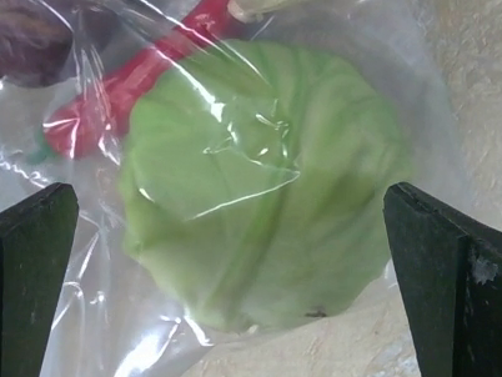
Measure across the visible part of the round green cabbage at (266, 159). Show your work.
Real size: about 9.0 cm
Edge pixels: (230, 330), (291, 46)
Size in the image = sqrt((291 - 230)^2 + (330 - 46)^2) = 290 px
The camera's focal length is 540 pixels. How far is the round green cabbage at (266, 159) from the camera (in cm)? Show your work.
Distance from the camera = focal length * real size / size in the image = 540 * 9.0 / 290 = 16.8 cm
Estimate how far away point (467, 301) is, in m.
0.098
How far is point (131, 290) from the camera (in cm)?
27.0
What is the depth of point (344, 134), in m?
0.160
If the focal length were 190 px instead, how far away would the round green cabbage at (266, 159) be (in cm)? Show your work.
Distance from the camera = focal length * real size / size in the image = 190 * 9.0 / 290 = 5.9 cm
